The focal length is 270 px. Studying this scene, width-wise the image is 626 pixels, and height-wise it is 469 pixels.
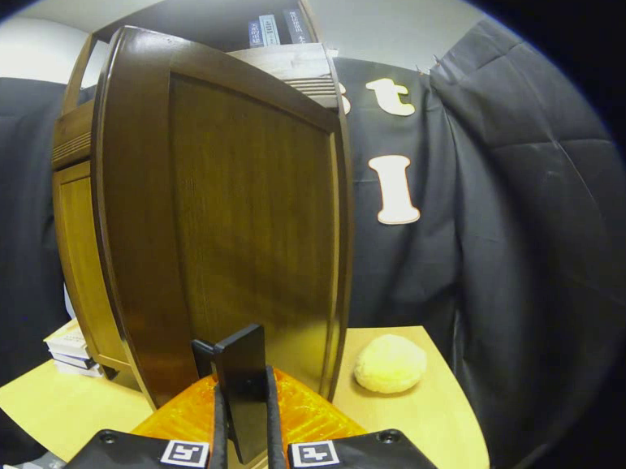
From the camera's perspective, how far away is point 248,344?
0.373 feet

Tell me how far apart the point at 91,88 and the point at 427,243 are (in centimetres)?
133.3

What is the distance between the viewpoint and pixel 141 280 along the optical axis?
112 millimetres

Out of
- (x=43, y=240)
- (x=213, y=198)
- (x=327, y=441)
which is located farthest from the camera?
(x=43, y=240)

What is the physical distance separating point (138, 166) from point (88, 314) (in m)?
0.513

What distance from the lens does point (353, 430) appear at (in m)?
0.071

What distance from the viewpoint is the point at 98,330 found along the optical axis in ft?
1.235

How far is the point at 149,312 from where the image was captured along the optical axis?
0.376 ft

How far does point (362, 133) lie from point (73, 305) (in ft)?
3.844

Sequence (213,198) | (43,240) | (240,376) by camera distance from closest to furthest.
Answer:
(240,376) → (213,198) → (43,240)

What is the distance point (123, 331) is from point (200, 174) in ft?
0.381

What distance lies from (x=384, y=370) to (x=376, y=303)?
570 mm

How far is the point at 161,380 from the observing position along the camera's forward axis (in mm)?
115

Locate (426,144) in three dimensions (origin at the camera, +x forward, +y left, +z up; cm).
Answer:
(100.1, -51.5, 44.3)

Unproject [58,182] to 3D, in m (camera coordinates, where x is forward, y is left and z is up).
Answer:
(0.317, 0.478, 0.140)

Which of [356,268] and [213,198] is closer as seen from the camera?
[213,198]

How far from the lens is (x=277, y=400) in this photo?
0.095m

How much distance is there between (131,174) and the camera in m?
0.105

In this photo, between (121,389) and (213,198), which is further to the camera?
(121,389)

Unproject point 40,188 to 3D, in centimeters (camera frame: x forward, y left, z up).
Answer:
(60.8, 108.1, 27.5)

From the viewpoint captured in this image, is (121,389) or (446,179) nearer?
(121,389)

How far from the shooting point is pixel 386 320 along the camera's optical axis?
3.429 ft

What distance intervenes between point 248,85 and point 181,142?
0.089 meters
